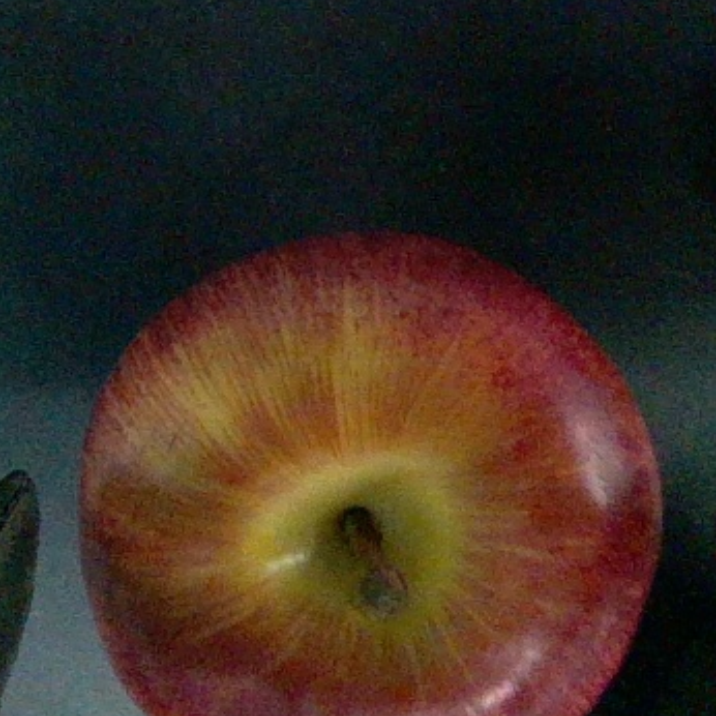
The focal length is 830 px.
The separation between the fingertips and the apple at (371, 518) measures 0.2 in.
